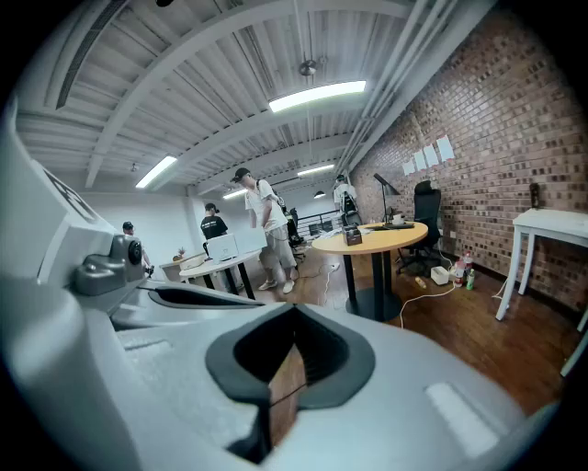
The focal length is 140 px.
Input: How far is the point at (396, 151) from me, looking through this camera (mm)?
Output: I'd estimate 2158 millimeters.
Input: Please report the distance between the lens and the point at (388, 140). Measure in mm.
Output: The point at (388, 140) sits about 2289 millimeters away.
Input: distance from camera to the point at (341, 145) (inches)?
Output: 133.6 inches from the camera.
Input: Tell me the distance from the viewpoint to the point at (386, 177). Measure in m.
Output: It's about 2.850 meters away.
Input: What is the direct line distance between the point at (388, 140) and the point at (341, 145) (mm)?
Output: Roughly 1385 millimeters.
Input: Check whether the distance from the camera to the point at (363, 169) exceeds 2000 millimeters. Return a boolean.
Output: True
